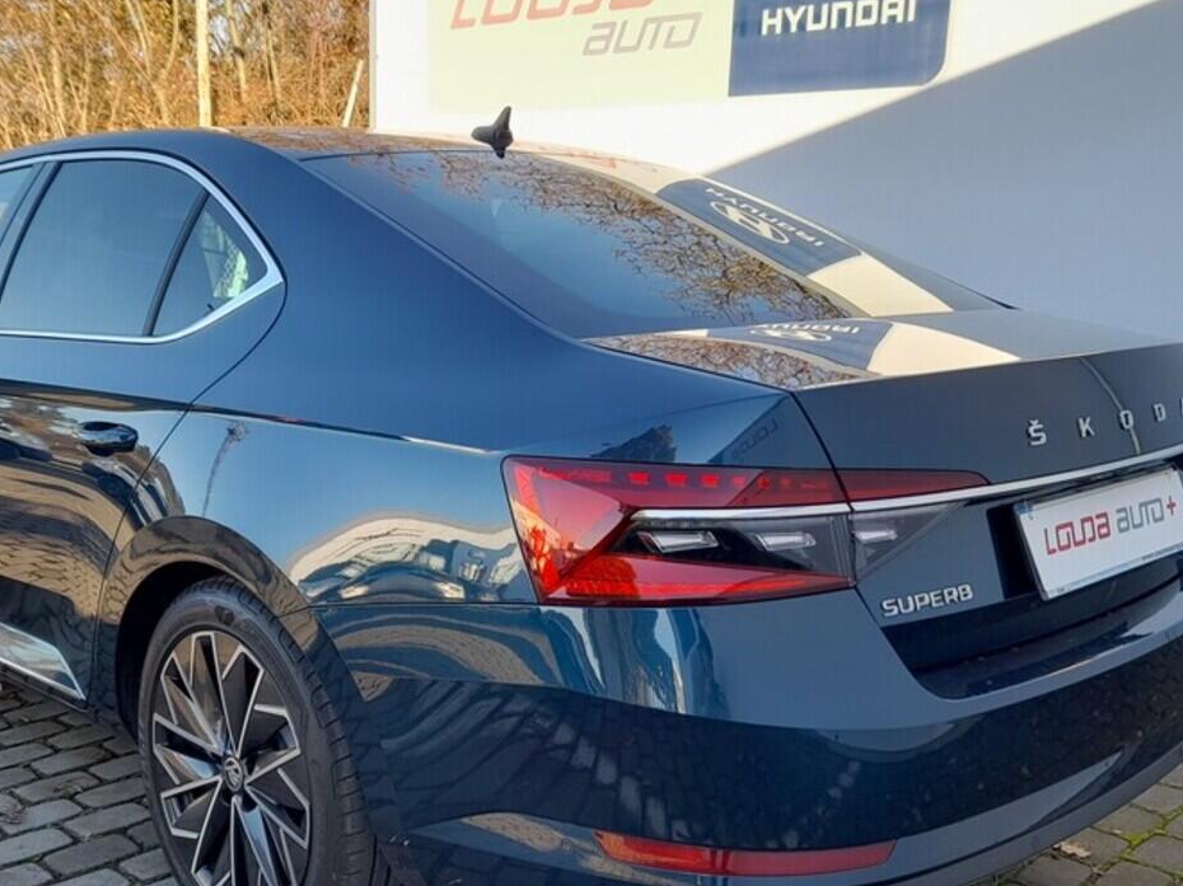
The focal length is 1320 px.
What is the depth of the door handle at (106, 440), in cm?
219.4
